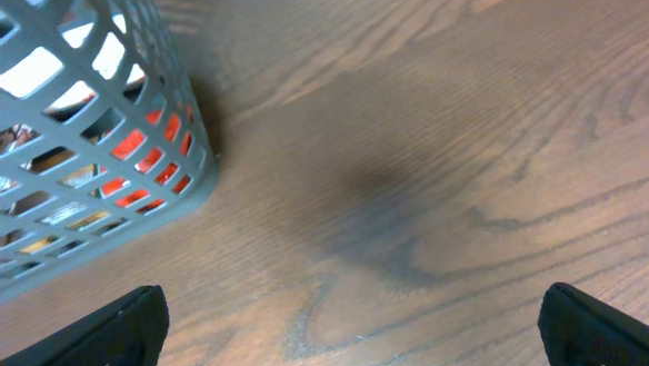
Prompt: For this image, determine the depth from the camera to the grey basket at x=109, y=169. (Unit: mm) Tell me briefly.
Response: Roughly 221 millimetres from the viewpoint.

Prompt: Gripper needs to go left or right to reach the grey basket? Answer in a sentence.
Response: For the grey basket, it's left.

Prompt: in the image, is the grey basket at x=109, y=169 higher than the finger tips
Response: Yes.

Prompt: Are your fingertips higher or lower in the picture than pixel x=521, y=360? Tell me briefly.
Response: In the picture, the fingertips appear higher than pixel x=521, y=360.

